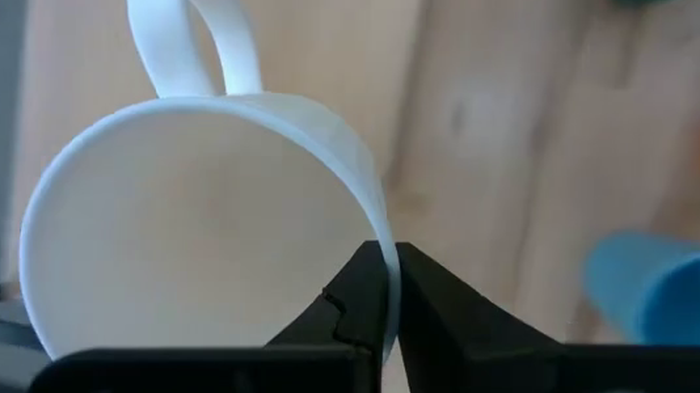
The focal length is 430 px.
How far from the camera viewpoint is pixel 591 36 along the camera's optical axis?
363mm

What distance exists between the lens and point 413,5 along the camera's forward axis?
372 millimetres

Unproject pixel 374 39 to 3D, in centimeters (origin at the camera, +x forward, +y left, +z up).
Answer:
(37.8, -2.2, 14.1)

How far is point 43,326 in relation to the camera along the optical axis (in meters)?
0.108

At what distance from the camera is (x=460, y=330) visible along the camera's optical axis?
0.206 feet

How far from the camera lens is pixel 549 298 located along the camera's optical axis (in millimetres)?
392

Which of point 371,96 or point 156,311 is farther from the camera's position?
point 371,96

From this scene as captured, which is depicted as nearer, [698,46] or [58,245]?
[58,245]

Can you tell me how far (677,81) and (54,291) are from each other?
45.7cm

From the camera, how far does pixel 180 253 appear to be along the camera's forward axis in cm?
13.9

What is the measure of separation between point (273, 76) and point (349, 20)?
3.37 inches

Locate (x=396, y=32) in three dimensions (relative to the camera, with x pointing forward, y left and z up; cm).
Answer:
(37.6, -4.2, 14.7)

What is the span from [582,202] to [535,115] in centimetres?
8.9

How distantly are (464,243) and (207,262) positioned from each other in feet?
0.959

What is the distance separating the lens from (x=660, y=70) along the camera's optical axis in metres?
0.362

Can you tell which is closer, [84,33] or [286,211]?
[286,211]

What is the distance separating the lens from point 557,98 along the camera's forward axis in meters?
0.371

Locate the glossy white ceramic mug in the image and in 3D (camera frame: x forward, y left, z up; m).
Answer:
(209, 214), at (0.144, 0.048, -0.006)
